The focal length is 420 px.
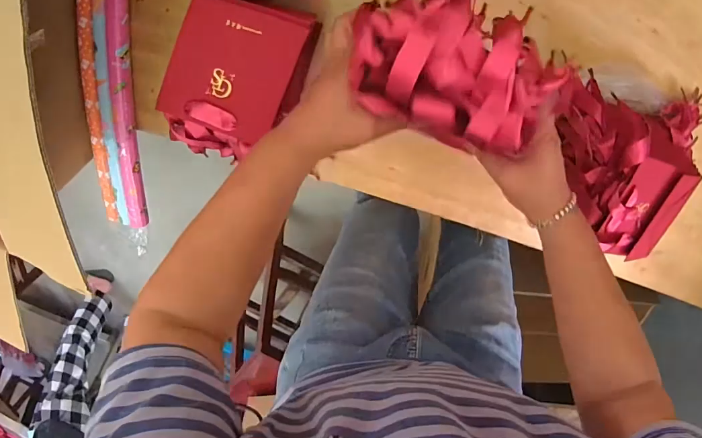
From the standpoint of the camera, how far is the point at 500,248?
2.276 ft

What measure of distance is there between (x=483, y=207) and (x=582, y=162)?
0.18 m

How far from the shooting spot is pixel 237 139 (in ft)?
1.46

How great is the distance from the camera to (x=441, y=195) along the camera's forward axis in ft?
1.92

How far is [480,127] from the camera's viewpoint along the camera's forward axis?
0.981 ft

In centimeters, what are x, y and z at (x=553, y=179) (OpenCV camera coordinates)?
(17.9, -3.7, 33.7)

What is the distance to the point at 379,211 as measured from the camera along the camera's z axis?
705mm

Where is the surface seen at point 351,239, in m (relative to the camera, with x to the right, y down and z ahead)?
(0.001, 0.033, 0.667)

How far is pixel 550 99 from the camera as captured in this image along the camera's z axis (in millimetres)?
318

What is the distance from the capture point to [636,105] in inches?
16.13

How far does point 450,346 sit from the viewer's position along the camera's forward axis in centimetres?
53.7

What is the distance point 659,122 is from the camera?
438 mm

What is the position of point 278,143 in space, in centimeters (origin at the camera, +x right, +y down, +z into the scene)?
(-6.1, -6.4, 33.9)
